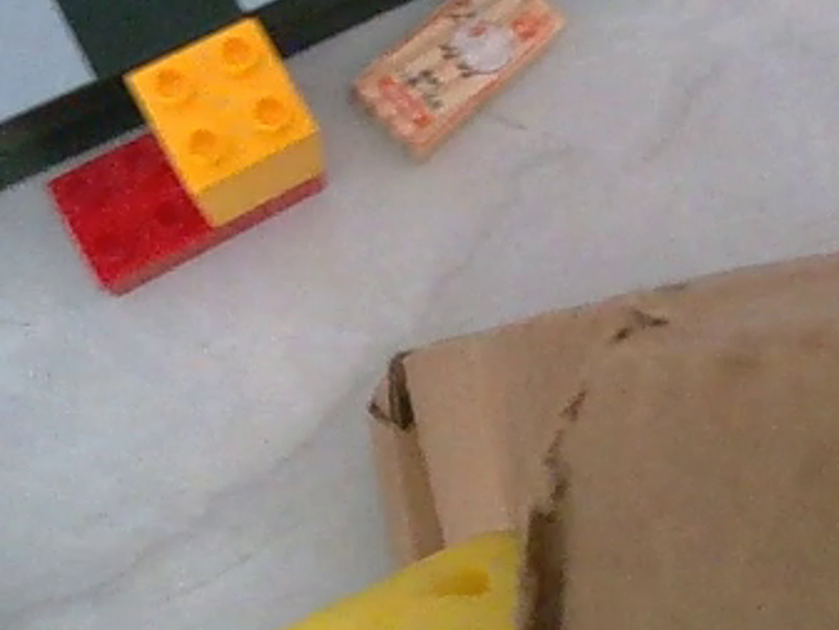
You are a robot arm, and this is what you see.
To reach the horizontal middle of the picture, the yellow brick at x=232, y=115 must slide right.
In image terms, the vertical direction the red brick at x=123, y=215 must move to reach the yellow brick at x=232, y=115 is up.
